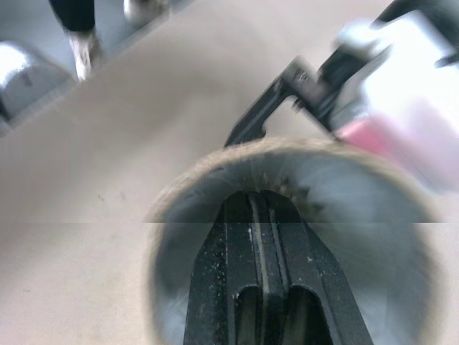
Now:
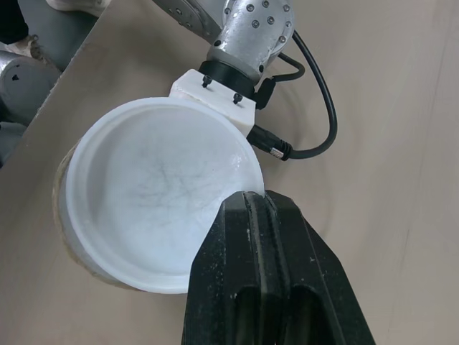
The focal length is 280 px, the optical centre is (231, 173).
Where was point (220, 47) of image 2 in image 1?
moved
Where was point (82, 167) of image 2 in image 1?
moved
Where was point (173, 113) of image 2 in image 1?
moved
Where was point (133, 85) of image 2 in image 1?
[129, 135]
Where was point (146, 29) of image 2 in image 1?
[172, 73]
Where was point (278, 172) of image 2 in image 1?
hidden
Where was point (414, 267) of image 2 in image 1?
out of view
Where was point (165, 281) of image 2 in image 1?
moved
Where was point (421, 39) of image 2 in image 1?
out of view
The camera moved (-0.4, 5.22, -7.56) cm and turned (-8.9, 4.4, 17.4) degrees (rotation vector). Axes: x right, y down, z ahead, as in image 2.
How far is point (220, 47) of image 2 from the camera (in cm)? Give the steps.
Match in image 1: it moved, so can't triangulate
Depth ~ 19.5 cm
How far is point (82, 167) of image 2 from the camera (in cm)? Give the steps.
Match in image 1: it moved, so can't triangulate
Depth ~ 8.7 cm
